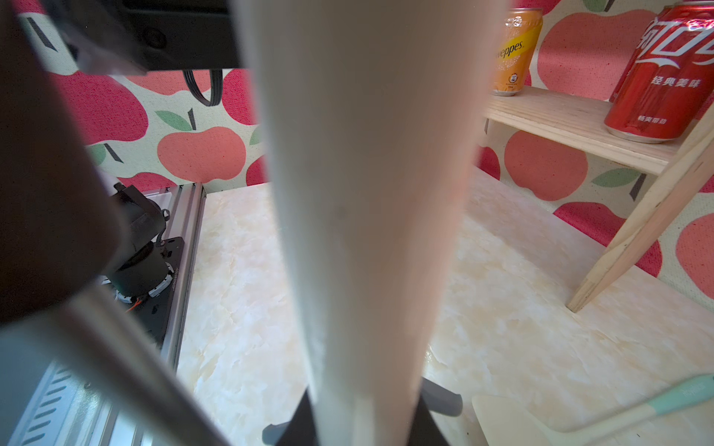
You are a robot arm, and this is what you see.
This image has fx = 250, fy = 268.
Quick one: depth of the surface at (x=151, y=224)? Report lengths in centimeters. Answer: 32.7 centimeters.
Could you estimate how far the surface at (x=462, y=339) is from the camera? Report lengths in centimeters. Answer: 33.0 centimeters.
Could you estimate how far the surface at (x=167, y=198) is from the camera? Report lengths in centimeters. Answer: 58.7 centimeters.
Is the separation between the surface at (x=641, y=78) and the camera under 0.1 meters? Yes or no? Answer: No.
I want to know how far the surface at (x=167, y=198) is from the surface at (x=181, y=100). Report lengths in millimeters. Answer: 212 millimeters.
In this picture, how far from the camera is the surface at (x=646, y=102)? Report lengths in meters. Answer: 0.256 meters.
